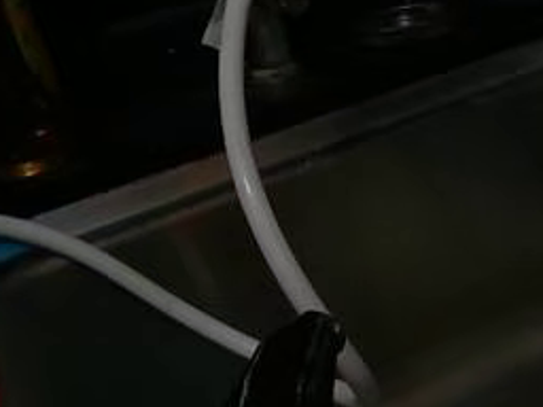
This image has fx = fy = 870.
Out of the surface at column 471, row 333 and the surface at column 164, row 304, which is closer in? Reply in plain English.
That would be the surface at column 164, row 304.
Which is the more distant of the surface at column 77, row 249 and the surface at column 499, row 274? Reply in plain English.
Farther: the surface at column 499, row 274
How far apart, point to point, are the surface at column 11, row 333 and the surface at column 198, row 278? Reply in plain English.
Just about 9.8 cm.
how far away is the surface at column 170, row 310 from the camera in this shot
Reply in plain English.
I'd say 44.7 cm.
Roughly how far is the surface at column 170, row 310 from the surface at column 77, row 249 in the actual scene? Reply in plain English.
About 5.5 cm.
